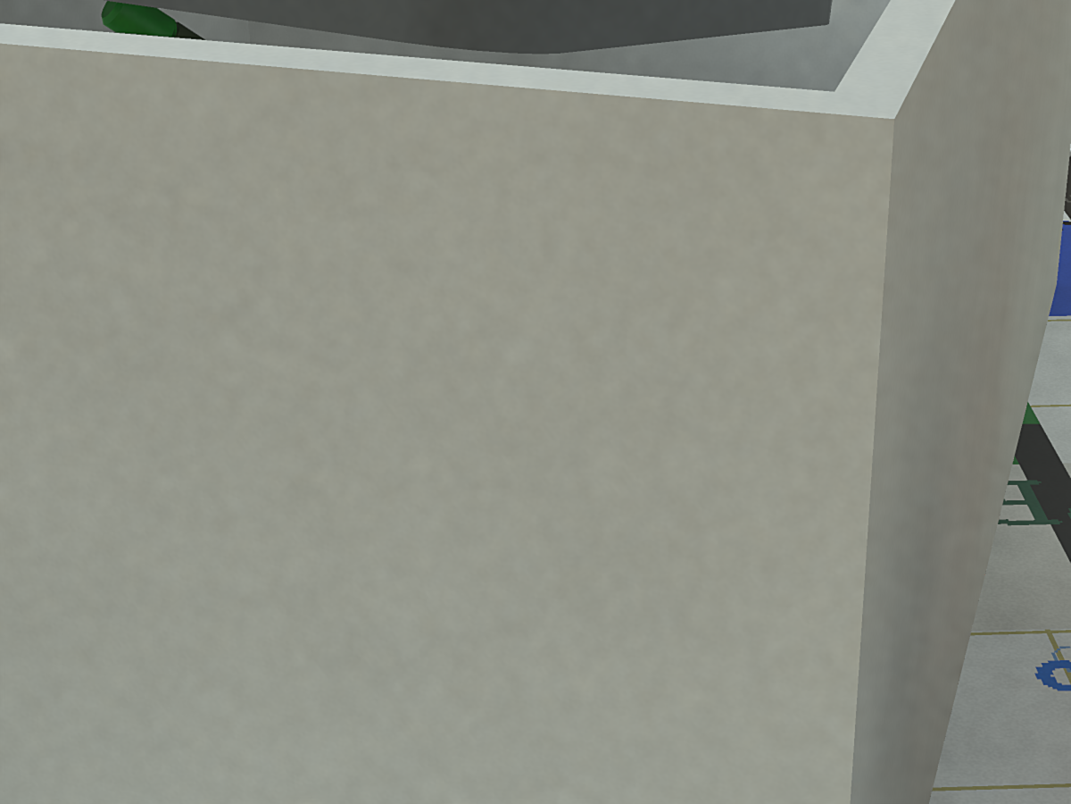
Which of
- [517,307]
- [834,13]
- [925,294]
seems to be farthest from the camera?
[834,13]

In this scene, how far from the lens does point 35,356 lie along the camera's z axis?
0.294 meters

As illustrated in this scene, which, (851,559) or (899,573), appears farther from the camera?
(899,573)

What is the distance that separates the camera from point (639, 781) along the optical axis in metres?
0.294

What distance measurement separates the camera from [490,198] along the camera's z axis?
26.4 cm

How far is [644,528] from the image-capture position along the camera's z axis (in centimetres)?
27.7

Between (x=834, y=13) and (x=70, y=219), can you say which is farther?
(x=834, y=13)

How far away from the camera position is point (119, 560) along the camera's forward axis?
12.00 inches

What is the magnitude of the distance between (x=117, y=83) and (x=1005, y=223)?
0.208 metres

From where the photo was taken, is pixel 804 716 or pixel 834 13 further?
pixel 834 13

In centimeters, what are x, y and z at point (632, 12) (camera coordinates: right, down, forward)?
(1.8, -7.0, 39.5)

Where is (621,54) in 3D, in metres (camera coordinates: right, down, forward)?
(0.026, -0.103, 0.647)

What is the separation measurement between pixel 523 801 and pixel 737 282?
0.279 ft

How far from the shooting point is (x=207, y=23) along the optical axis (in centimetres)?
65.2

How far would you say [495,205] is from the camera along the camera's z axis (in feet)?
0.868

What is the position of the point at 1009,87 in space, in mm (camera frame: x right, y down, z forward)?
(86, -57, 394)

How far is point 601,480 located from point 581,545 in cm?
1.0

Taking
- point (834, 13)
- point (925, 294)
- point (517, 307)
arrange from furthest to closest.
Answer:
point (834, 13) > point (925, 294) > point (517, 307)

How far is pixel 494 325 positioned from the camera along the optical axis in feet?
0.890

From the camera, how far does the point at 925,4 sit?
289 millimetres

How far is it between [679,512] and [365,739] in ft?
0.201

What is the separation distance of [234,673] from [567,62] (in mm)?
377

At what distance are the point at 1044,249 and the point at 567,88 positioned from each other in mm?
333
